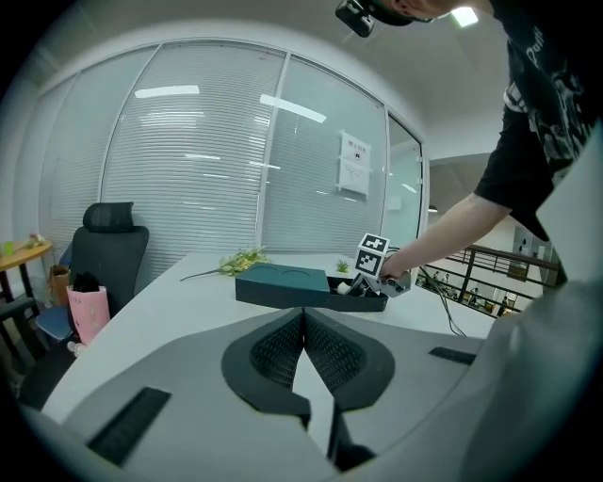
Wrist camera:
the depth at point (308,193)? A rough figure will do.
roughly 959 millimeters
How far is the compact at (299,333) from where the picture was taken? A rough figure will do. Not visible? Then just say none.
none
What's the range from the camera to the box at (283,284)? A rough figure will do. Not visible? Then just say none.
roughly 342 millimeters
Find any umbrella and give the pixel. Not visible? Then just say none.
none
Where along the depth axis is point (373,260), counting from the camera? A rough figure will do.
roughly 295 millimeters
